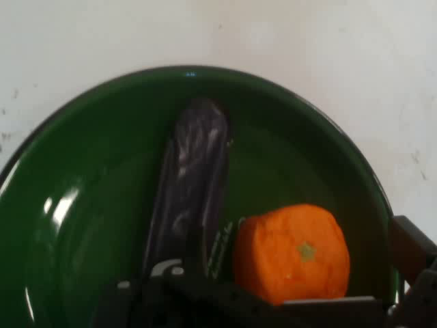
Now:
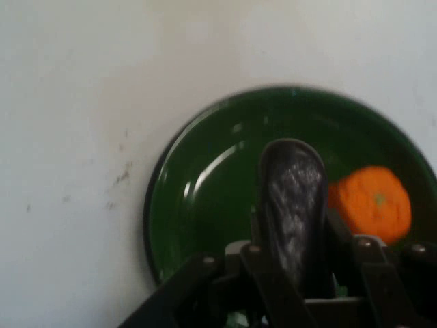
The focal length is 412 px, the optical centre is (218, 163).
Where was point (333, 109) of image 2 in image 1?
[285, 118]
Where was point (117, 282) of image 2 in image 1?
out of view
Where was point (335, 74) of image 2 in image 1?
[305, 76]
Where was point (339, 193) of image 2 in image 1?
[254, 232]
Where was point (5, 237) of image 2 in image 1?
out of view
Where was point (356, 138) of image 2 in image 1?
[309, 162]
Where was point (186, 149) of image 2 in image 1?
[76, 131]
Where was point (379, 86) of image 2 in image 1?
[357, 102]
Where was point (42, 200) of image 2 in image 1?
out of view
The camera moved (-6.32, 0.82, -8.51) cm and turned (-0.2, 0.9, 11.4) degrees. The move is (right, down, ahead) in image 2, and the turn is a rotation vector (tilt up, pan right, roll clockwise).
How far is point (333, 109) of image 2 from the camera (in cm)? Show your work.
Same point in image 1: (285, 118)
Lens distortion: small
Corrected for the turn = (285, 118) rotated by (0.2, -0.9, -11.4) degrees = (268, 105)
Parallax in x = 268 - 333 = -65 px
Pixels from centre = 268 - 218 = 50 px
Depth = (focal length * move right - pixels from centre * move ahead) / parallax = (412 * (-6.32) - 50 * (-8.51)) / (-65) = (-2603.84 - (-425.5)) / (-65) = -2178.34 / (-65) = 33.5 cm
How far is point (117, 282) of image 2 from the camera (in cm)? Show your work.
Same point in image 1: out of view, so can't triangulate
Estimated depth ~ 31.0 cm
